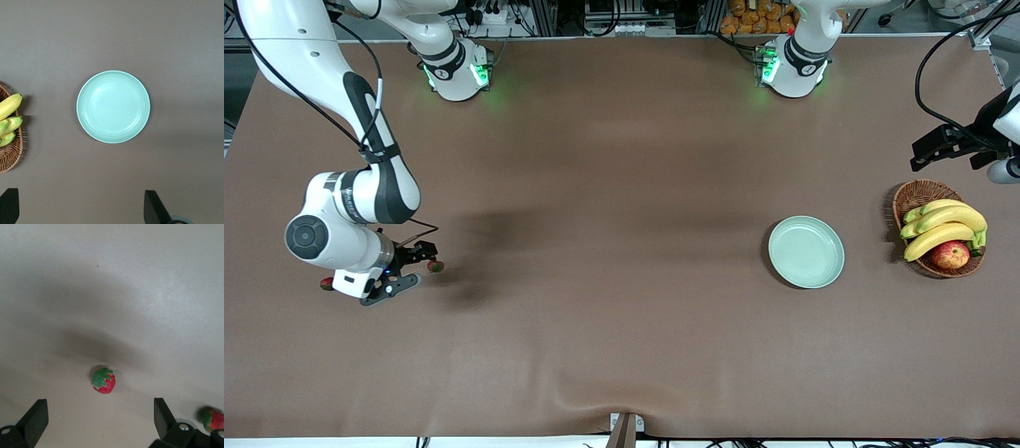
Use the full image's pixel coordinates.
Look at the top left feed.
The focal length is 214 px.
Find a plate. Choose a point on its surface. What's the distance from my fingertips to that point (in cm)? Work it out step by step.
Where the fingertips would meet: pixel (81, 202), depth ≈ 16.4 cm
Plate: pixel (113, 107), depth ≈ 59.8 cm
Ahead = object depth − fingertip depth = 59.8 − 16.4 = 43.4 cm
Right of the fingertips ≈ 6.0 cm
Down from the fingertips ≈ -10.2 cm
Distance = √(ahead² + right² + down²) = √(43.4² + 6.0² + (-10.2)²) = 45.0 cm
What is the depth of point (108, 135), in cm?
60.3
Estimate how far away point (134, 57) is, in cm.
57.6
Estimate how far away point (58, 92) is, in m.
0.60
